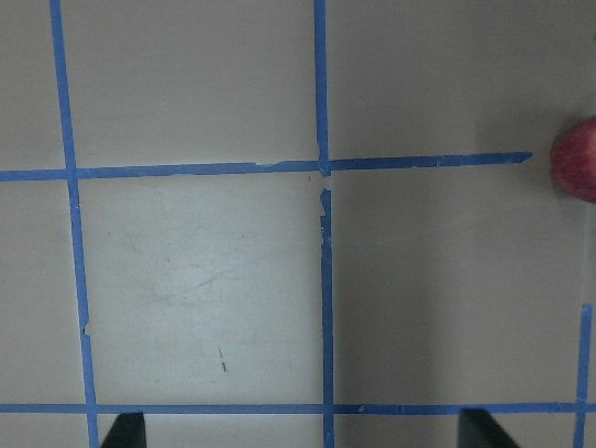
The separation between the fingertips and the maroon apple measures 14.9 inches.
